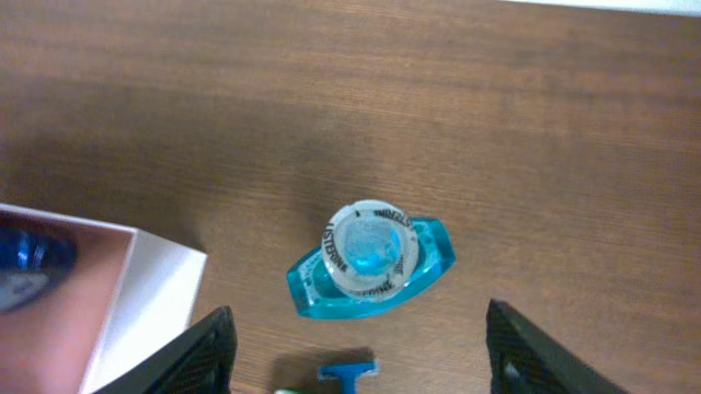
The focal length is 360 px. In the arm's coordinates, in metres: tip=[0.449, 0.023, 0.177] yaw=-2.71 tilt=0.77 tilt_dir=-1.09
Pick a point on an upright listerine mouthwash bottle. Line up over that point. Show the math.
Upright listerine mouthwash bottle: at (371, 261)
Where the gripper would land: (354, 323)
Gap right in the image ≈ 0.008 m
Gap up in the image ≈ 0.019 m
Image right, in the arm's axes = (cos(yaw), sin(yaw)) = (cos(-2.71), sin(-2.71)) = (-0.908, -0.418)
Image up, in the arm's axes = (-sin(yaw), cos(yaw)) = (0.418, -0.908)
Move = gap right × image right + gap up × image up = 0.008 × (-0.908, -0.418) + 0.019 × (0.418, -0.908) = (0.001, -0.021) m
New position = tip + move = (0.449, 0.023) + (0.001, -0.021) = (0.450, 0.002) m
Length of the move = √(0.001² + (-0.021)²) = 0.021 m
Lined up already (within 0.02 m)? 0.021 ≥ 0.02, so no
